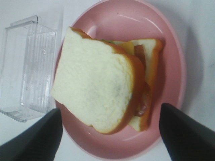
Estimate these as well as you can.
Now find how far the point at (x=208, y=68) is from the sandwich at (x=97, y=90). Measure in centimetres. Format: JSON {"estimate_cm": 11.8}
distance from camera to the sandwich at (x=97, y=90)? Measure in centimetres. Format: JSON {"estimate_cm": 19.1}
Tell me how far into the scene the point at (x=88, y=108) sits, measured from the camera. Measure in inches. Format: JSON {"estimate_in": 7.8}
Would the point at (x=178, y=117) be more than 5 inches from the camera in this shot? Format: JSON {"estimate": false}
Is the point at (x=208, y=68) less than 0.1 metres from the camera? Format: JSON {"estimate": false}
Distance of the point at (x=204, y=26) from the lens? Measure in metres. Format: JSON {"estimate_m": 0.177}
